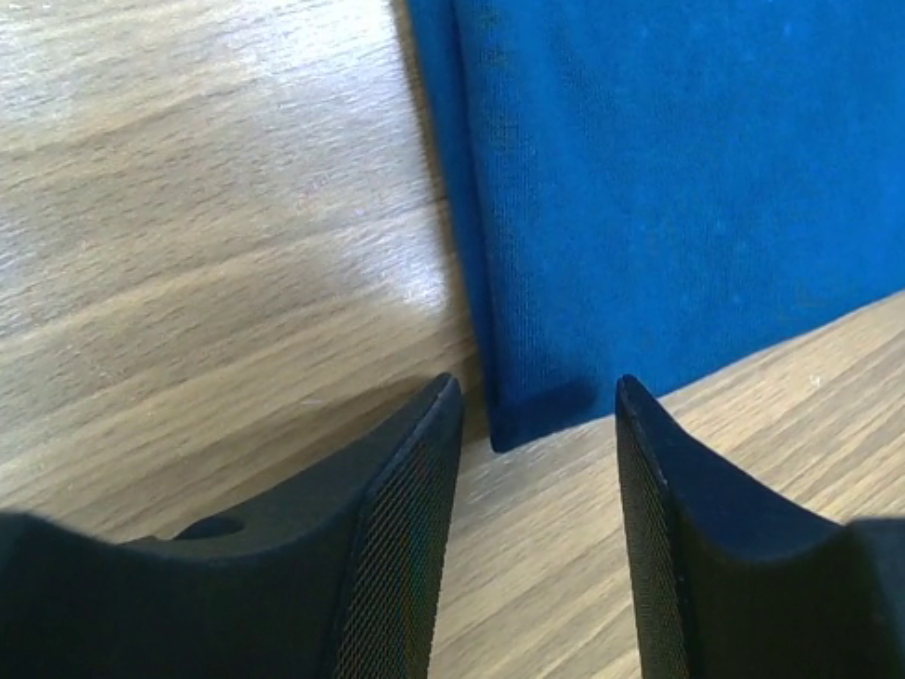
<question>Sighting down the gripper, is the navy cloth seen at x=751, y=86 within 30 mm of that line?</question>
<answer>No.</answer>
<question>how much further forward from fingertips to the navy cloth seen at x=751, y=86
Measure in millimetres.</question>
<answer>76 mm.</answer>
